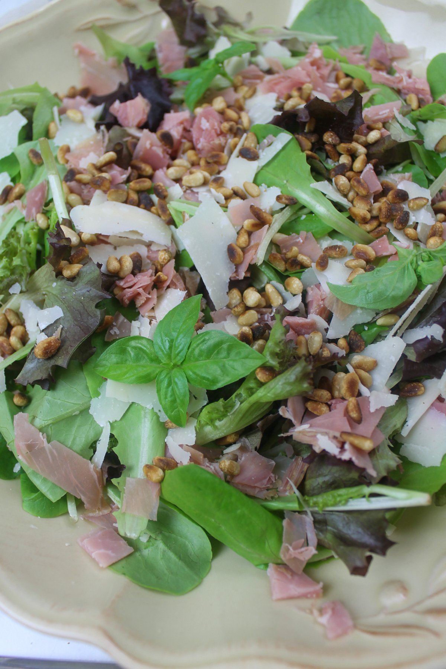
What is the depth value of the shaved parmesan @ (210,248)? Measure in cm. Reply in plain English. The camera is separated from the shaved parmesan @ (210,248) by 25.6cm.
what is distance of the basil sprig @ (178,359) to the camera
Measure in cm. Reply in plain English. The camera is separated from the basil sprig @ (178,359) by 23.4cm.
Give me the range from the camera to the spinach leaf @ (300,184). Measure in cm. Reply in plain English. The spinach leaf @ (300,184) has a depth from the camera of 26.3cm.
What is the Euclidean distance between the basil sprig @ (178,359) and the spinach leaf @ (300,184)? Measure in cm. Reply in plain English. Straight-line distance, the basil sprig @ (178,359) to the spinach leaf @ (300,184): 10.0cm.
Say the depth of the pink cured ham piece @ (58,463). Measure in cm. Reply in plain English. The pink cured ham piece @ (58,463) is at a depth of 24.1cm.
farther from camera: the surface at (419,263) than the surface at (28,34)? No
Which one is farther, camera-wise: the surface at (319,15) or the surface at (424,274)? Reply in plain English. Between the surface at (319,15) and the surface at (424,274), the object deeper in the scene is the surface at (319,15).
